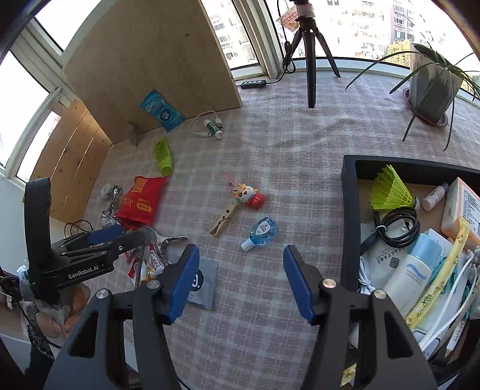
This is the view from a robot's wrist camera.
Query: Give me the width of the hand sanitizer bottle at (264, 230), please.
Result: roughly 2.8 centimeters
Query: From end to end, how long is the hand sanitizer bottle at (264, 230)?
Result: roughly 5.7 centimeters
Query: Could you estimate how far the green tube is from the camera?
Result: roughly 40.6 centimeters
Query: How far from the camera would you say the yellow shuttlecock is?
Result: roughly 16.1 centimeters
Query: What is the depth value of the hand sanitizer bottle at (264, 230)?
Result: roughly 23.7 centimeters
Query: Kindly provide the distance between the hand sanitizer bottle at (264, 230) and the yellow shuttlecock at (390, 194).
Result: roughly 16.8 centimeters
